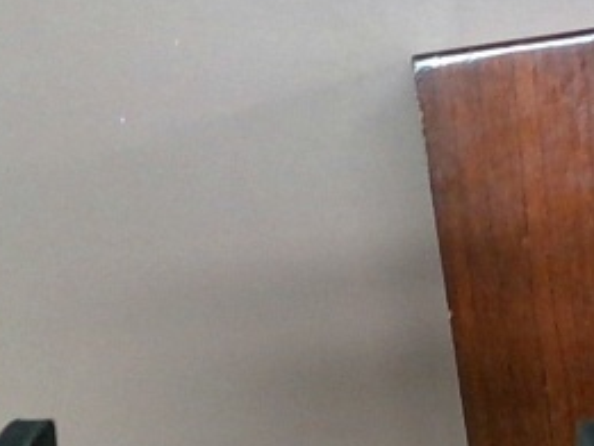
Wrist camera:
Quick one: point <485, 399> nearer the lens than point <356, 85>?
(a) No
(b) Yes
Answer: b
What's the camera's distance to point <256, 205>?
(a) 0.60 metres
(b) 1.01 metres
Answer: a
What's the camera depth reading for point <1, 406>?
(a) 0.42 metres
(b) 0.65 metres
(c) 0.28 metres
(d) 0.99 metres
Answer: b
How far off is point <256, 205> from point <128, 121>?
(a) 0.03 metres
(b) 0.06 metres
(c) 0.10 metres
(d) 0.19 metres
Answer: c
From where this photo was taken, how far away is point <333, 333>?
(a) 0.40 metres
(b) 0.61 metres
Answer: b
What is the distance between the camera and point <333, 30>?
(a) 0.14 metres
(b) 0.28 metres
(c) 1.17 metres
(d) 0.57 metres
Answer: d
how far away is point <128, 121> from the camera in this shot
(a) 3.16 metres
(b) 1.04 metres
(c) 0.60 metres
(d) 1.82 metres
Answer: c
